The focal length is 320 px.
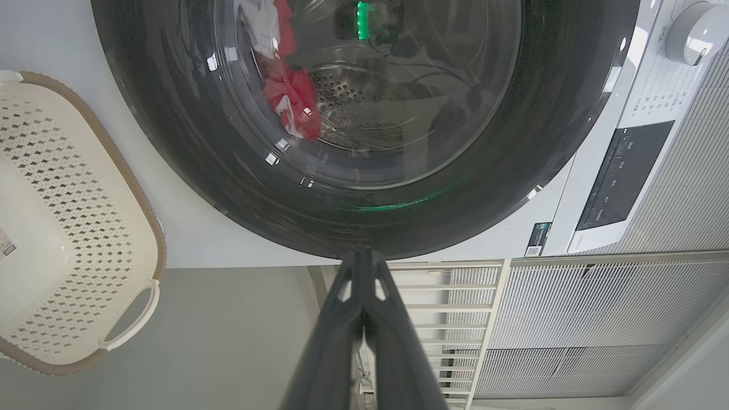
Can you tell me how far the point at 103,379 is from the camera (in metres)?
0.48

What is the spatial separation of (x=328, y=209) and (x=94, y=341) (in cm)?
32.6

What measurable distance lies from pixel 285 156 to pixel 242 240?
0.18 meters

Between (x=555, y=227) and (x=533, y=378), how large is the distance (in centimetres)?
253.7

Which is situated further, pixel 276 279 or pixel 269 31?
pixel 276 279

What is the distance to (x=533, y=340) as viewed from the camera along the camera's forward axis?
2.06m

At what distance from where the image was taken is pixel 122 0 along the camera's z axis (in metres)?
0.28

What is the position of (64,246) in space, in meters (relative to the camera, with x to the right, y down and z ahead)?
(-0.454, 0.062, 0.450)

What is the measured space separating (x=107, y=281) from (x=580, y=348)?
2.68 meters

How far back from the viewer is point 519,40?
1.031 feet

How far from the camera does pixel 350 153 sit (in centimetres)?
44.8

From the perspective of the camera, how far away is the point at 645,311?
6.074ft

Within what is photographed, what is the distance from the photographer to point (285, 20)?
1.375 ft

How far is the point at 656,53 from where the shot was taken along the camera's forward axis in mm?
328

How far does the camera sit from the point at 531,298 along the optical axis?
1829mm

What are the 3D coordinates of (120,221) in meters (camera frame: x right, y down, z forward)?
(-0.360, 0.024, 0.450)

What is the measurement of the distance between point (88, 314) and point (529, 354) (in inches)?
99.94

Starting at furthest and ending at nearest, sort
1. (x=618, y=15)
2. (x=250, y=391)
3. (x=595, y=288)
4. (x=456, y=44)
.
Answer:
1. (x=595, y=288)
2. (x=250, y=391)
3. (x=456, y=44)
4. (x=618, y=15)

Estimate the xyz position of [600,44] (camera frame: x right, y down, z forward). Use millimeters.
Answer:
(210, -143, 282)

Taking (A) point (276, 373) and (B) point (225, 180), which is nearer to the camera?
(B) point (225, 180)

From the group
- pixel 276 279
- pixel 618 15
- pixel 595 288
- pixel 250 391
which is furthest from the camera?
pixel 595 288

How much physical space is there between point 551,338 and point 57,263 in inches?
98.67

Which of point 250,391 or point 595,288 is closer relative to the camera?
point 250,391
